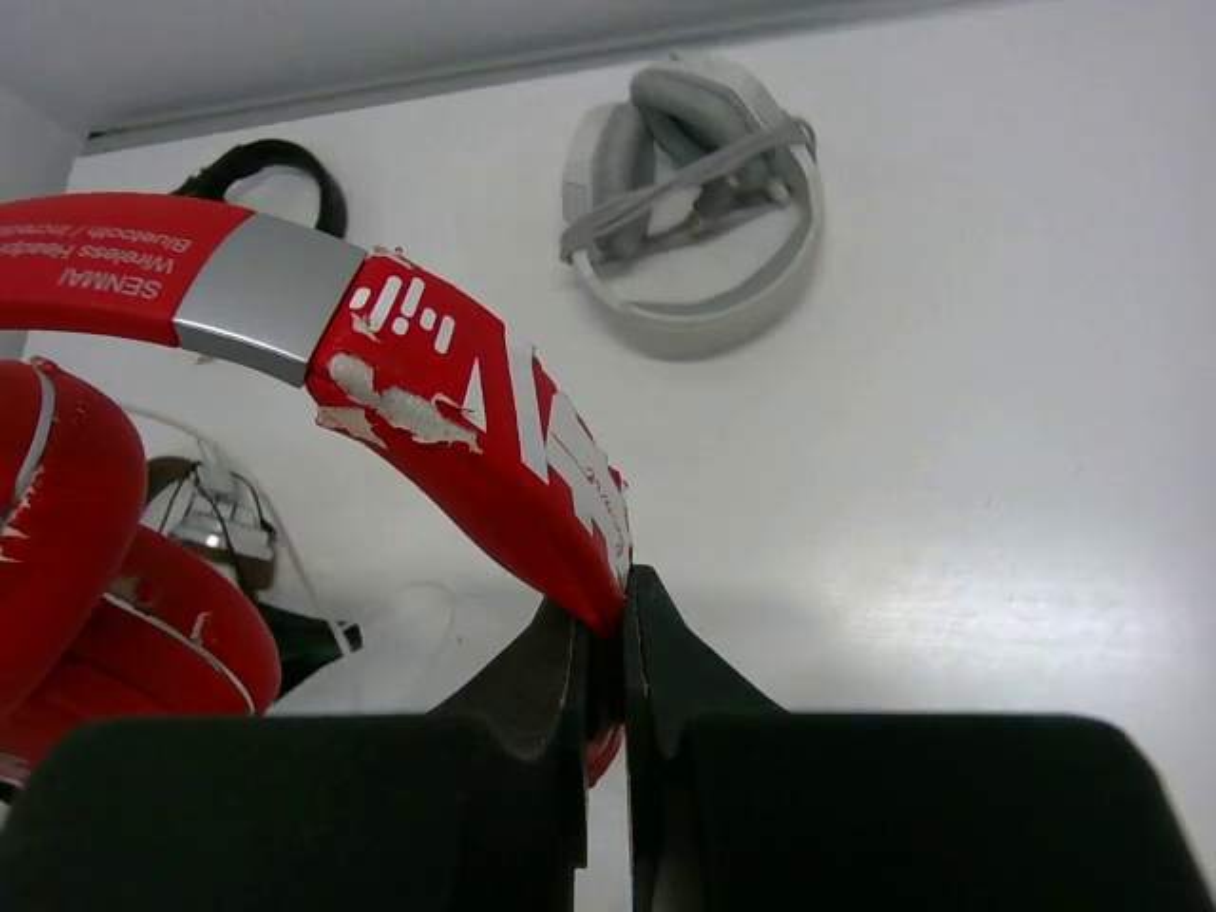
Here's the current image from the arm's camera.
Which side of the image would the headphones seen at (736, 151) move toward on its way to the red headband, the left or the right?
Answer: left
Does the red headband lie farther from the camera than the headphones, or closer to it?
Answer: closer
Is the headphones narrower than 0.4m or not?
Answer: Yes
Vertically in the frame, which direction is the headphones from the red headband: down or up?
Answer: up
